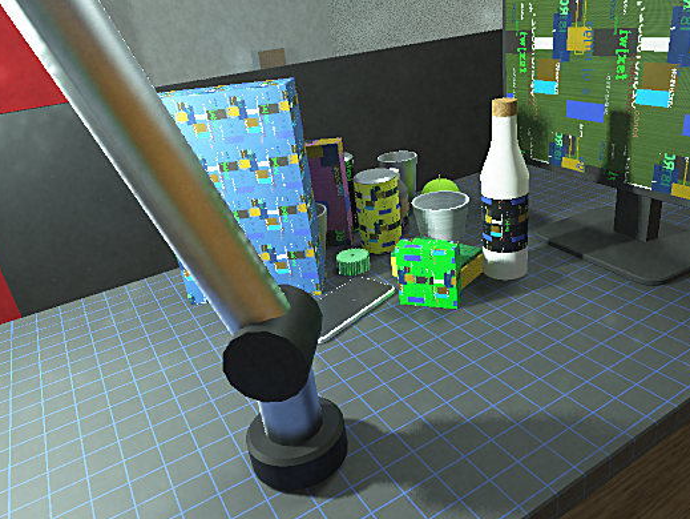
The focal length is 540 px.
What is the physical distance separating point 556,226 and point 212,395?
22.25 inches

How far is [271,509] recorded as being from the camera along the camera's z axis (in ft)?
1.423

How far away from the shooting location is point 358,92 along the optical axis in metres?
1.351

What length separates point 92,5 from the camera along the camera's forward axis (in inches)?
13.05

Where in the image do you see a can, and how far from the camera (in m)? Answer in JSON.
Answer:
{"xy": [378, 210], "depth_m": 0.802}

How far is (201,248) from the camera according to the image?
0.374 metres

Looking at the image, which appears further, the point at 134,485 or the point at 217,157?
the point at 217,157

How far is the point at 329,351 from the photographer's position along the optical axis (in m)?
0.620

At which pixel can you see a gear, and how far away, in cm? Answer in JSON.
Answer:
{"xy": [352, 261], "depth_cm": 78.0}

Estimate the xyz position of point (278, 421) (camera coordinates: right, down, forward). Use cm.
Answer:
(-5.3, 13.0, 43.5)

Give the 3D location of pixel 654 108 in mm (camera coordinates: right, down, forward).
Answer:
(389, -190, 658)

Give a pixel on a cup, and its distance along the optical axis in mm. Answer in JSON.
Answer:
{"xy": [442, 220], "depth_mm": 777}

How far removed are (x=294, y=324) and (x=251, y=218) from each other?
327 millimetres

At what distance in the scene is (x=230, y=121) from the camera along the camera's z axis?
0.652 m

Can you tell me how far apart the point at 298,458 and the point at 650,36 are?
62.7 cm

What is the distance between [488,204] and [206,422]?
0.422m

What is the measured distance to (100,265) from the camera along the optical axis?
3.884 feet

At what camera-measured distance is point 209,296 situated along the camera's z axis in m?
0.394
